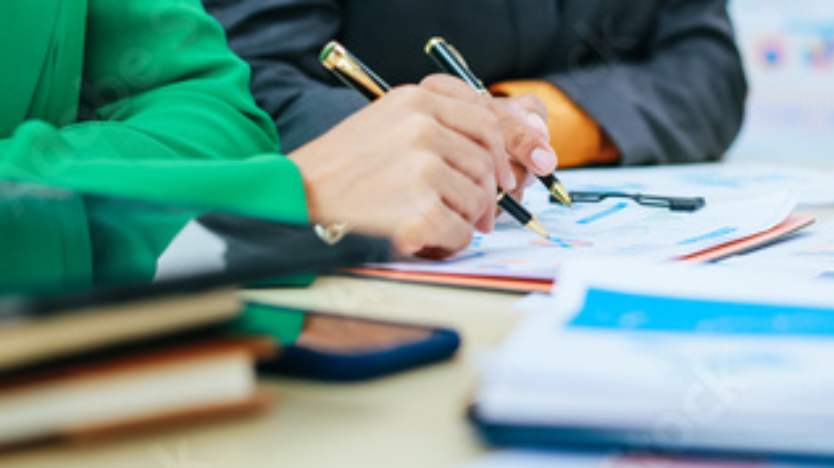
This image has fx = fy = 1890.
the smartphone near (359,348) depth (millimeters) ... 950
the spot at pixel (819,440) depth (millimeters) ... 859
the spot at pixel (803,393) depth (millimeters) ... 861
